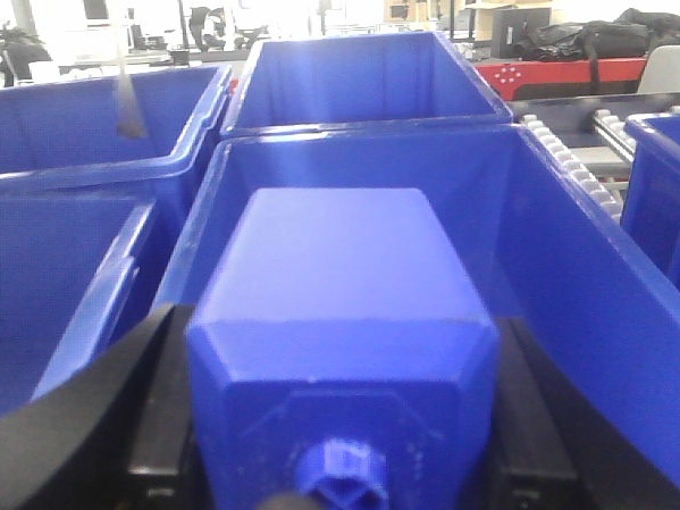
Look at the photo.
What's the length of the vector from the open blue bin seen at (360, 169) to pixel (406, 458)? approximately 55.6 cm
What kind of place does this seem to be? An indoor workspace or warehouse-like area
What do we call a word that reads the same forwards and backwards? It is called a palindrome.
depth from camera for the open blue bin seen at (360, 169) approximately 61.8 cm
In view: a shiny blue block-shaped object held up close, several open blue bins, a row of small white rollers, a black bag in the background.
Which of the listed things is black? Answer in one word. Bag
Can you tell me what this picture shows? A glossy blue object with angled sides is right in front of the camera, with open blue bins behind it and assorted equipment in the background.
